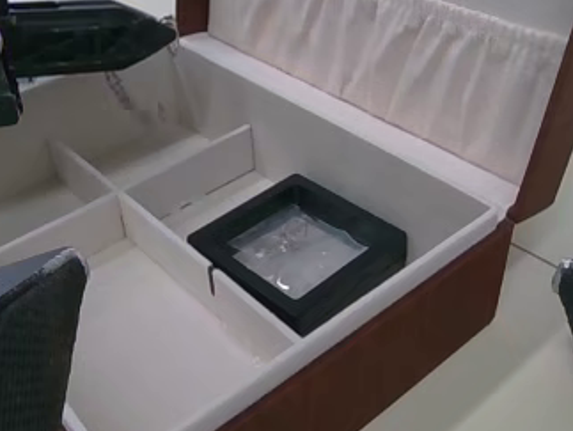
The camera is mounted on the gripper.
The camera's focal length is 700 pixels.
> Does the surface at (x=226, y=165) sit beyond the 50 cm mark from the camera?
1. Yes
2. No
2
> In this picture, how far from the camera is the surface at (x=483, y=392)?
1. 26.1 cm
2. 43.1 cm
1
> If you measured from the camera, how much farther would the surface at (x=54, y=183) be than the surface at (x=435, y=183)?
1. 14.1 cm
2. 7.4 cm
2
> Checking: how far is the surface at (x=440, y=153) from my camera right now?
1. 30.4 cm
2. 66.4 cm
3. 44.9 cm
1
